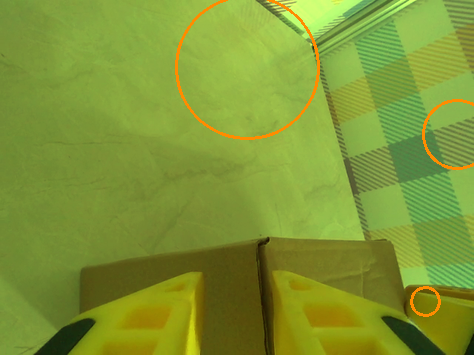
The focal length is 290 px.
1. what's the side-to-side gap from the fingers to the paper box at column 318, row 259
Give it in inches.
right 1.5
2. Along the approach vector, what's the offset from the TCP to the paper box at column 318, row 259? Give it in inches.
1.3
